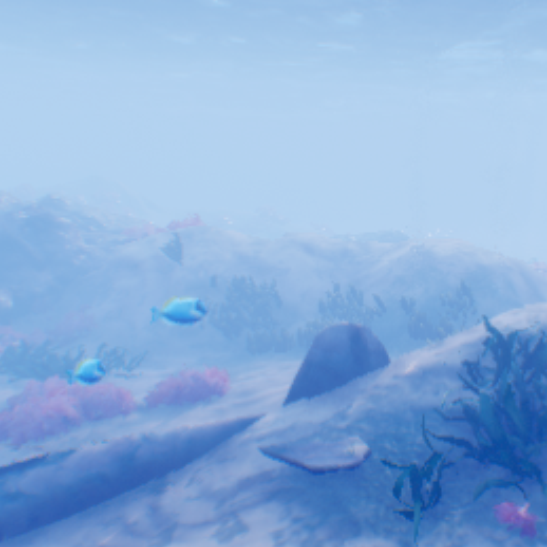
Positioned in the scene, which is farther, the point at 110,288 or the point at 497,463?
the point at 110,288

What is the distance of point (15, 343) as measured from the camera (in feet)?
63.7

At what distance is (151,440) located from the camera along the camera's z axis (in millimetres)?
10305

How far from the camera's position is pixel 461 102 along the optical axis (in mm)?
62509

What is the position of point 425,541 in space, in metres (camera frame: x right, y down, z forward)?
(1.61, 2.73, 6.95)

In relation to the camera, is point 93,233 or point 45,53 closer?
point 93,233

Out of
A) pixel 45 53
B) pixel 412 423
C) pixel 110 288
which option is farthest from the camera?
pixel 45 53

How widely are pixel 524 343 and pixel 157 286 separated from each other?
14166 millimetres

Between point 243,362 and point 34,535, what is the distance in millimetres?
8148

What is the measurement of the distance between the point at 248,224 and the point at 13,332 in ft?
85.2

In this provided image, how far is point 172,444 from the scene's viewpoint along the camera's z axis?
1030 cm

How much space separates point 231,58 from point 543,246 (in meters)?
29.3

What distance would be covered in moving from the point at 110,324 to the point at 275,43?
24597mm

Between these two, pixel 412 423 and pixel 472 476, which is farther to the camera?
pixel 412 423

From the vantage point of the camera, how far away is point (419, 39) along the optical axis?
35056mm

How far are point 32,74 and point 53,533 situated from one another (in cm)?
6203

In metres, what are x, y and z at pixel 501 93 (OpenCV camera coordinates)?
(19.67, -15.42, 54.43)

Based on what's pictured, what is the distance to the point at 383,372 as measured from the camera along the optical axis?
1063cm

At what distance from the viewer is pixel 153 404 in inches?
536

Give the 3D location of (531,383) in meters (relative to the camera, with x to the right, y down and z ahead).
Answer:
(3.41, 1.43, 8.51)

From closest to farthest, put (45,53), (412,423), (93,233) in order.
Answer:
1. (412,423)
2. (93,233)
3. (45,53)

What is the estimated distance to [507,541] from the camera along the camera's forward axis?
22.1ft

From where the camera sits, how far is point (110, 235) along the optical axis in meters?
25.5
